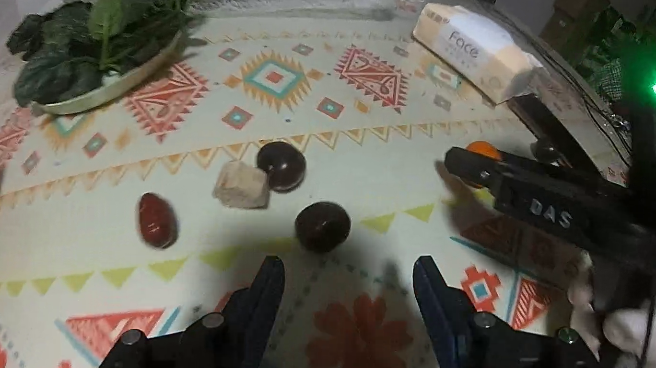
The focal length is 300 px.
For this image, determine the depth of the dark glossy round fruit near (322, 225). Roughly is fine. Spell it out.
Five inches.
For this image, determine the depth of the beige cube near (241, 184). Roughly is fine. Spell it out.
Five inches.
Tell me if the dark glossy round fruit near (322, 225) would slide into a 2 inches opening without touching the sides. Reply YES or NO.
YES.
